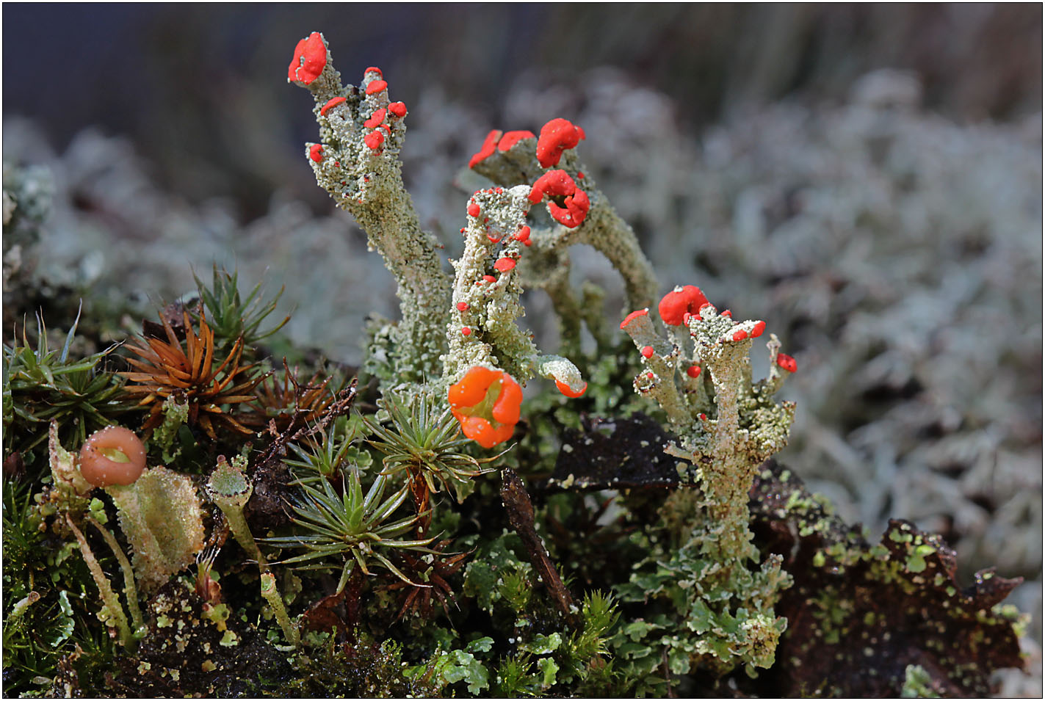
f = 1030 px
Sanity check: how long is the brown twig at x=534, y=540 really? Around 11 millimeters
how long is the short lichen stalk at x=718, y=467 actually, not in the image Around 26 millimeters
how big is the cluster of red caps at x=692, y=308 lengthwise Around 11 millimeters
